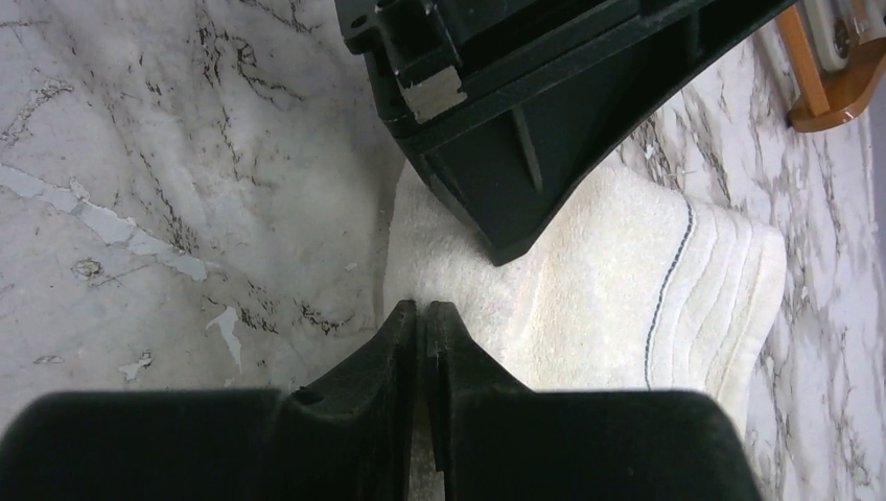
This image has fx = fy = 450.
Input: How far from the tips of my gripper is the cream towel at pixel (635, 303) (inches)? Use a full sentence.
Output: Measured at the fingertips, my distance to the cream towel is 4.6 inches.
